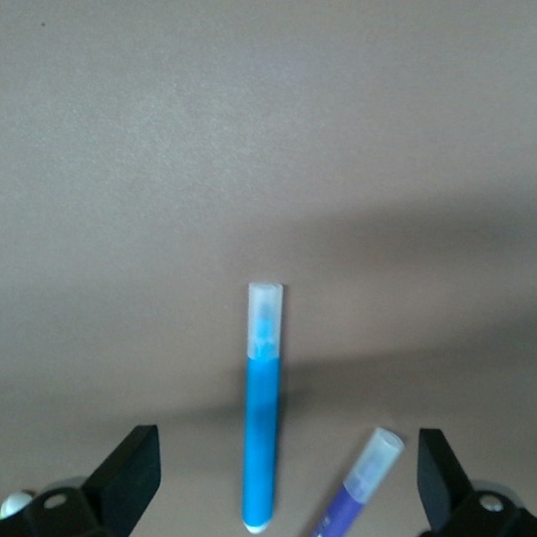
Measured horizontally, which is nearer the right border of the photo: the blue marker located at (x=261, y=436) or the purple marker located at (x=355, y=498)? The purple marker
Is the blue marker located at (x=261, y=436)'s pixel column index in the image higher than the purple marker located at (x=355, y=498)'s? No
